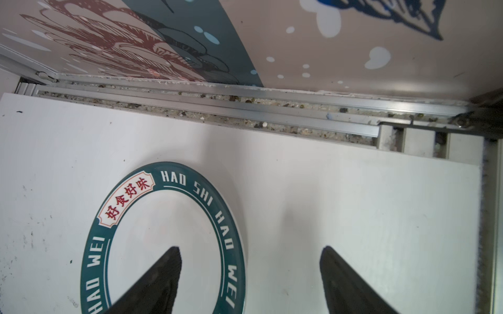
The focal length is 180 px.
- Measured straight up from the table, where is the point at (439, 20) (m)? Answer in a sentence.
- Its height is 0.044 meters.
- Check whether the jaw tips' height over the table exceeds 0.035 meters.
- yes
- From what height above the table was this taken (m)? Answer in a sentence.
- It's 0.158 meters up.
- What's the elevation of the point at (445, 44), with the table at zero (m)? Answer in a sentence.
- Its height is 0.026 meters.
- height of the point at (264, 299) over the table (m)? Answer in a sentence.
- It's 0.000 meters up.
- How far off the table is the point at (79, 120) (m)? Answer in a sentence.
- Its height is 0.000 meters.
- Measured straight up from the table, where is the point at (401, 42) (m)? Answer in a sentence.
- Its height is 0.028 meters.
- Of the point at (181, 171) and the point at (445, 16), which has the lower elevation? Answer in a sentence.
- The point at (181, 171) is lower.
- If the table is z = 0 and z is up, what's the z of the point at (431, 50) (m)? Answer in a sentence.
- It's 0.021 meters up.
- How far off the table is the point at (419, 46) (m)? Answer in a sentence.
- It's 0.024 meters up.
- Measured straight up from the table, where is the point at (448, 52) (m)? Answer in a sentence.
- Its height is 0.019 meters.
